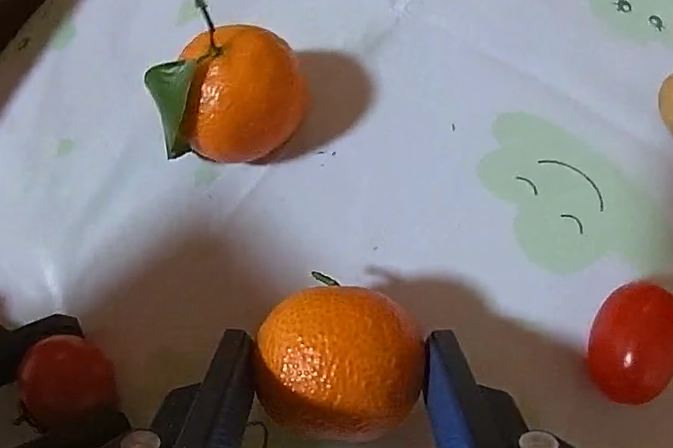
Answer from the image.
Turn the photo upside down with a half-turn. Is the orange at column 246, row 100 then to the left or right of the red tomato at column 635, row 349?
Right.
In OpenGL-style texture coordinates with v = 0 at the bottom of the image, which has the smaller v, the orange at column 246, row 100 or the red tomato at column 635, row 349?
The red tomato.
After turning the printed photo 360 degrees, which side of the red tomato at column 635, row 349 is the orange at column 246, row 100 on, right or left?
Left.
